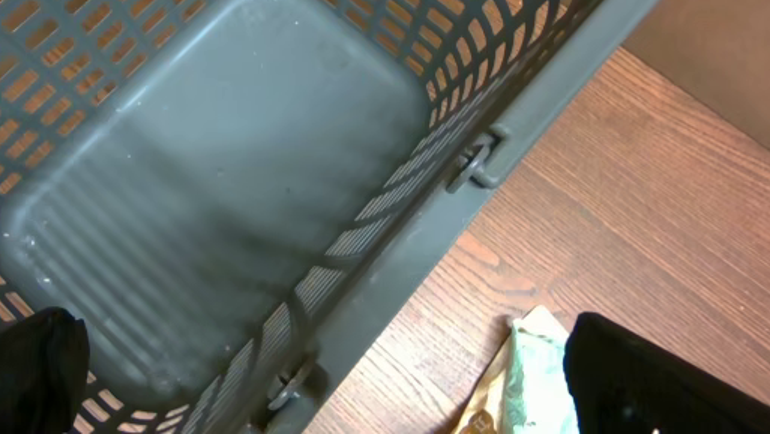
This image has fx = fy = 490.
How much more forward travel do the fingers need to be level with the basket near (x=554, y=59)?
~3 inches

To aim at the basket near (x=554, y=59), where should the TCP go, across and up or down?
right by 3 inches, up by 1 inch

